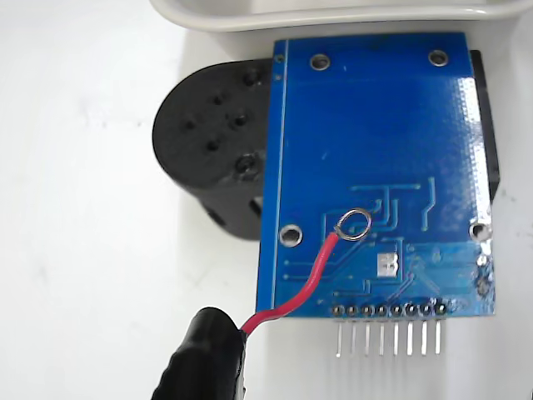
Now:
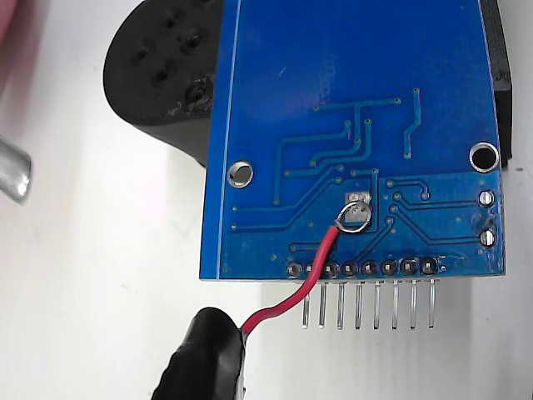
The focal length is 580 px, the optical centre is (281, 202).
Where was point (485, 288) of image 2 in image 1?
[456, 333]
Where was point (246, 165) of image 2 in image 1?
[295, 229]
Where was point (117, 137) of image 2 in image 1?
[125, 191]
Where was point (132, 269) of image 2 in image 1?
[141, 311]
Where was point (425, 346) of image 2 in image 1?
[408, 379]
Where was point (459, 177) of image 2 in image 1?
[462, 245]
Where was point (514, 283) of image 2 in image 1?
[479, 330]
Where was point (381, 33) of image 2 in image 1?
[404, 132]
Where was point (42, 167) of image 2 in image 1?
[45, 211]
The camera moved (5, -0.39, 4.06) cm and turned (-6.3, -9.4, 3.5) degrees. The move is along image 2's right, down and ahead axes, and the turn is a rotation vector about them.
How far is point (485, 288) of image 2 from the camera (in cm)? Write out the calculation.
Same point in image 1: (456, 333)
Lens distortion: too large to triangulate
Depth ≈ 20.5 cm
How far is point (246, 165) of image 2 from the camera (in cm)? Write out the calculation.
Same point in image 1: (295, 229)
Lens distortion: small
With the camera's turn undone = (295, 229) rotated by (6.3, 9.4, -3.5) degrees = (391, 161)
Parallax in x = 391 - 246 = 145 px
Pixels from centre = 391 - 281 = 110 px
Depth = (focal length × move right - pixels from centre × move ahead) / parallax = (580 × 5 - 110 × 4.06) / 145 = (2900 - 446.6) / 145 = 2453.4 / 145 = 16.9 cm
